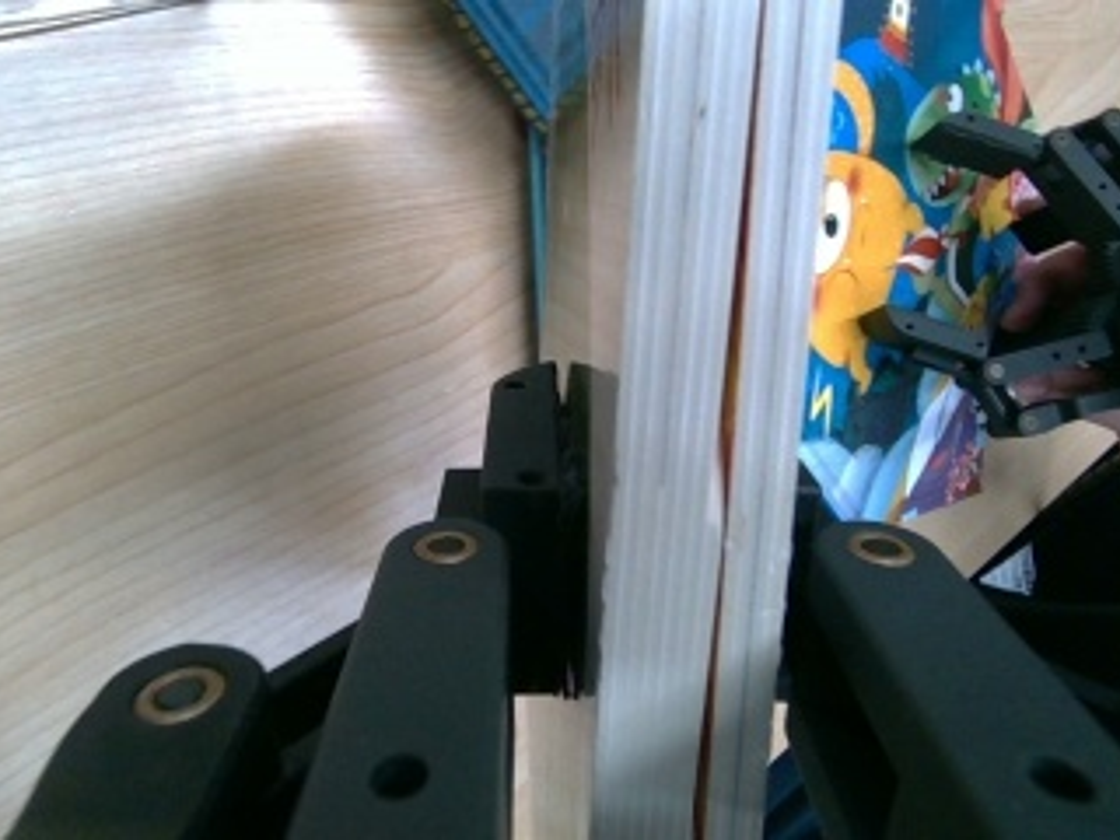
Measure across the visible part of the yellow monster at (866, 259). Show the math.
Physical size: about 8.1 cm
Opposite edges: (852, 375), (878, 166)
Apparent size = sqrt((878 - 852)^2 + (375 - 166)^2) = 211 px
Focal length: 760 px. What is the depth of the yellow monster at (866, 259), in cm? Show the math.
Distance = focal length * physical size / apparent size = 760 * 8.1 / 211 = 29.2 cm
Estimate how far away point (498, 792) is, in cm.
4.9
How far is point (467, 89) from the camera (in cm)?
22.5
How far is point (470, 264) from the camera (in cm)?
23.3
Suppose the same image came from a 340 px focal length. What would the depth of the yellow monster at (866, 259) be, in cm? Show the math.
Distance = focal length * physical size / apparent size = 340 * 8.1 / 211 = 13.1 cm
